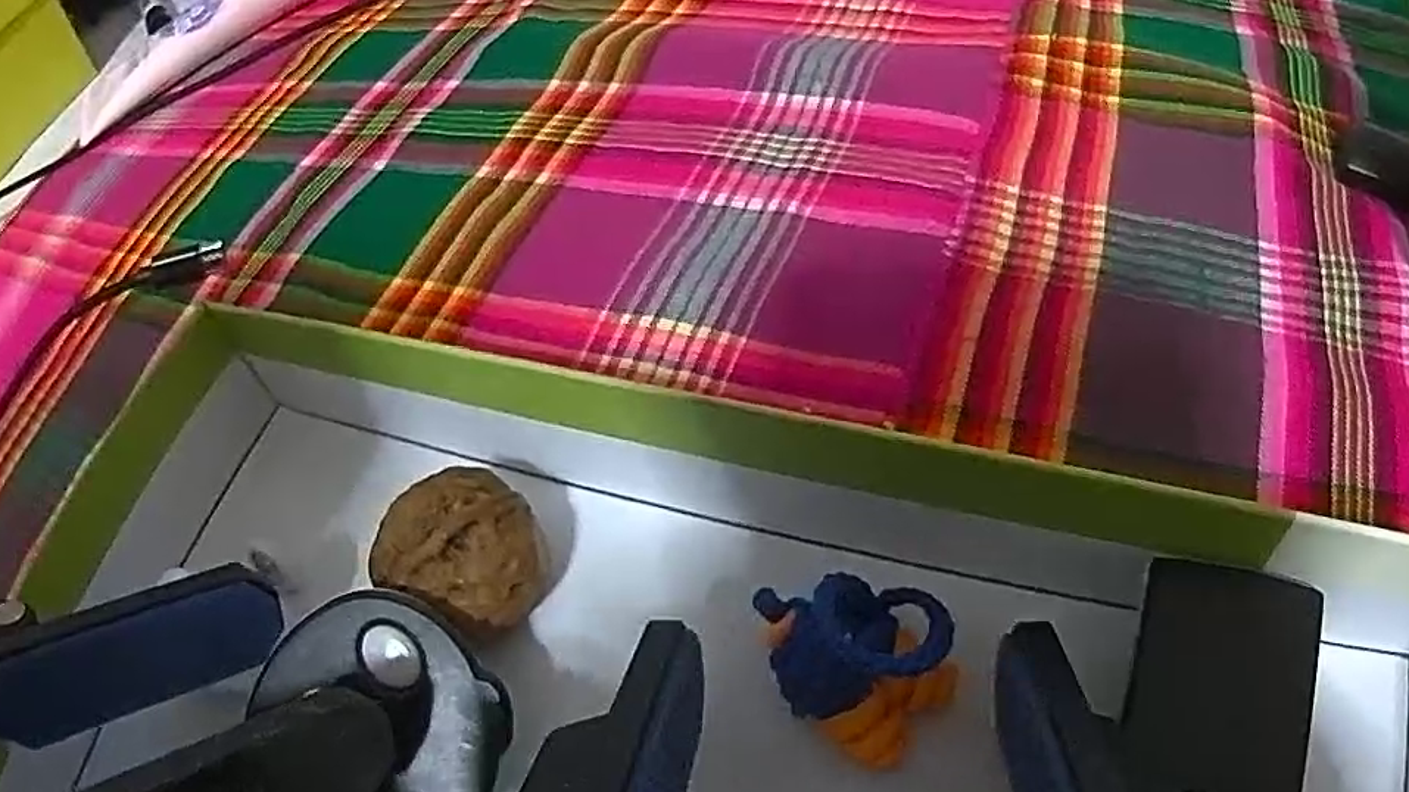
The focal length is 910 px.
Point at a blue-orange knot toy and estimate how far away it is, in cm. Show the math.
Location: (850, 670)
Endpoints: (780, 688), (948, 651)
Size in pixels = √((948 − 780)² + (688 − 651)²) = 172 px
Real size ≈ 2.5 cm
Depth = focal length × real size / size in pixels = 910 × 2.5 / 172 = 13.2 cm
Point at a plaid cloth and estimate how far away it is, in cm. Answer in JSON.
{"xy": [981, 159], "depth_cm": 20.7}
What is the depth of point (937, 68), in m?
0.23
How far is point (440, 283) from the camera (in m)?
0.20
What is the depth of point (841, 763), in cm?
12.9
